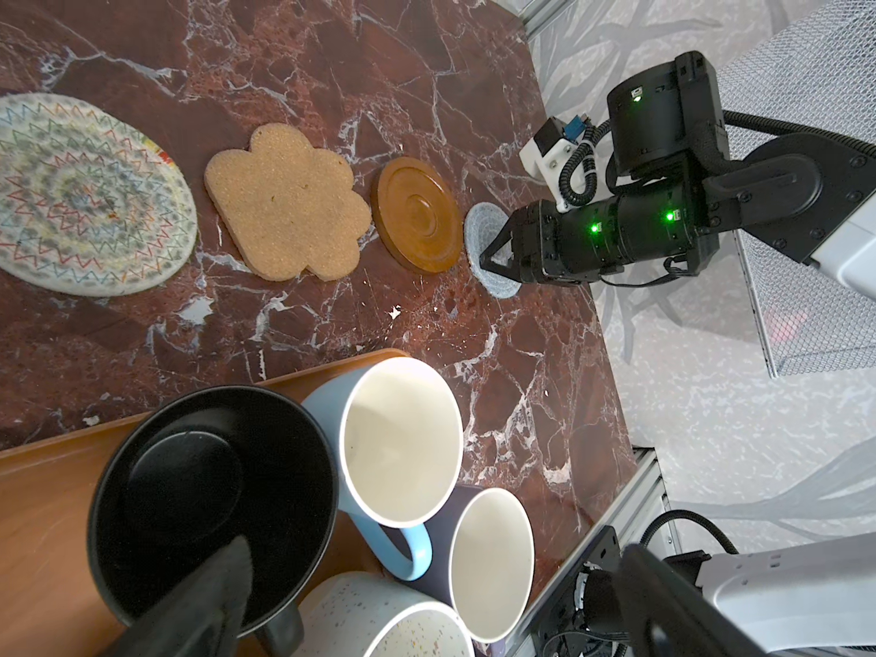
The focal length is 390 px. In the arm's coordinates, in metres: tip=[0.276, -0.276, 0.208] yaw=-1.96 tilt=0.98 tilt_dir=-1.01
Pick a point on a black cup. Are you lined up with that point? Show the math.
Black cup: at (223, 468)
Going straight down, the gripper lands at: (218, 510)
Error right in the picture ≈ -0.001 m
Error up in the picture ≈ 0.022 m
Picture right, in the arm's axes = (cos(yaw), sin(yaw)) = (cos(-1.96), sin(-1.96)) = (-0.379, -0.925)
Picture up, in the arm's axes = (-sin(yaw), cos(yaw)) = (0.925, -0.379)
Move = error right × picture right + error up × picture up = -0.001 × (-0.379, -0.925) + 0.022 × (0.925, -0.379) = (0.021, -0.007) m
Goal = tip + move = (0.276, -0.276) + (0.021, -0.007) = (0.297, -0.283) m
Length of the move = √(0.021² + (-0.007)²) = 0.022 m
Lined up (within 0.02 m)? 0.022 ≥ 0.02, so no
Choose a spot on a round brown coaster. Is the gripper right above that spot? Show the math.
Round brown coaster: at (416, 212)
Going straight down, the gripper lands at: (218, 510)
Error right in the picture ≈ 0.143 m
Error up in the picture ≈ 0.246 m
Picture right, in the arm's axes = (cos(yaw), sin(yaw)) = (cos(-1.96), sin(-1.96)) = (-0.379, -0.925)
Picture up, in the arm's axes = (-sin(yaw), cos(yaw)) = (0.925, -0.379)
Move = error right × picture right + error up × picture up = 0.143 × (-0.379, -0.925) + 0.246 × (0.925, -0.379) = (0.173, -0.226) m
Goal = tip + move = (0.276, -0.276) + (0.173, -0.226) = (0.449, -0.502) m
Length of the move = √(0.173² + (-0.226)²) = 0.285 m
Lined up (within 0.02 m)? 0.285 ≥ 0.02, so no
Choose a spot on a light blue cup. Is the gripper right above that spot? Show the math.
Light blue cup: at (385, 410)
Going straight down, the gripper lands at: (218, 510)
Error right in the picture ≈ 0.081 m
Error up in the picture ≈ 0.056 m
Picture right, in the arm's axes = (cos(yaw), sin(yaw)) = (cos(-1.96), sin(-1.96)) = (-0.379, -0.925)
Picture up, in the arm's axes = (-sin(yaw), cos(yaw)) = (0.925, -0.379)
Move = error right × picture right + error up × picture up = 0.081 × (-0.379, -0.925) + 0.056 × (0.925, -0.379) = (0.021, -0.096) m
Goal = tip + move = (0.276, -0.276) + (0.021, -0.096) = (0.297, -0.372) m
Length of the move = √(0.021² + (-0.096)²) = 0.098 m
Lined up (within 0.02 m)? 0.098 ≥ 0.02, so no
